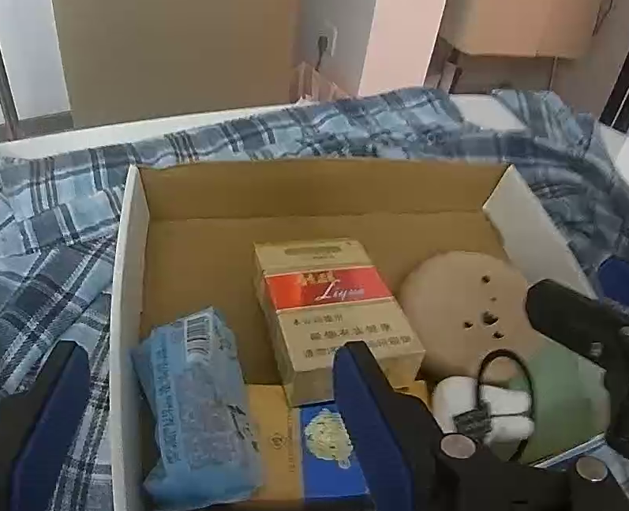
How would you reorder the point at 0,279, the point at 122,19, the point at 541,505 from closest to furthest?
the point at 541,505 → the point at 0,279 → the point at 122,19

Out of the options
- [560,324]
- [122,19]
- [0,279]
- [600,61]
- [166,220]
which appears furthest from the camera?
[600,61]

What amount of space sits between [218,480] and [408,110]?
351 millimetres

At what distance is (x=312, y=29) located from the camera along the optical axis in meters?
1.452

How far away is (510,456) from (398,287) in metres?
0.112

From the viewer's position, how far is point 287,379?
189mm

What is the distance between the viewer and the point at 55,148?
306mm

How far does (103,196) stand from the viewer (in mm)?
276

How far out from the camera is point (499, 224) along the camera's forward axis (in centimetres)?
31.6

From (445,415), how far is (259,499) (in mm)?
83

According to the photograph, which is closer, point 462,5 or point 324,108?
point 324,108

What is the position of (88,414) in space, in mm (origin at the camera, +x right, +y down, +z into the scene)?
(-98, 73, 192)

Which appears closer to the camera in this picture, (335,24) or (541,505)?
(541,505)

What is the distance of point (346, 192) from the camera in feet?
0.952

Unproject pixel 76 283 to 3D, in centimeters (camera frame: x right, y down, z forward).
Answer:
(-12.4, 1.6, 23.3)

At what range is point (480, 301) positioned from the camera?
0.811 feet

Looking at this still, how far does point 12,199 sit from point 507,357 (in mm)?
299

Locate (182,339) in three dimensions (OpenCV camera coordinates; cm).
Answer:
(-5.0, 3.3, 18.1)

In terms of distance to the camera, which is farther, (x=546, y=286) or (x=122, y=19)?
(x=122, y=19)

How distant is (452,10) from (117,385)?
4.851 ft

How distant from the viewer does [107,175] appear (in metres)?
0.286

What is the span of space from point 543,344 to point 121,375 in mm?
217

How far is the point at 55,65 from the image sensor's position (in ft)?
4.181
